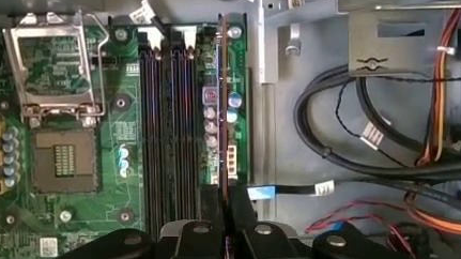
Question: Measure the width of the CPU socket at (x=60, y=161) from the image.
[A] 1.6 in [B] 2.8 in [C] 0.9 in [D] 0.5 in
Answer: [A]

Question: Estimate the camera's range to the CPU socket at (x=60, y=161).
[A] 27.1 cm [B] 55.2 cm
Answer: [A]

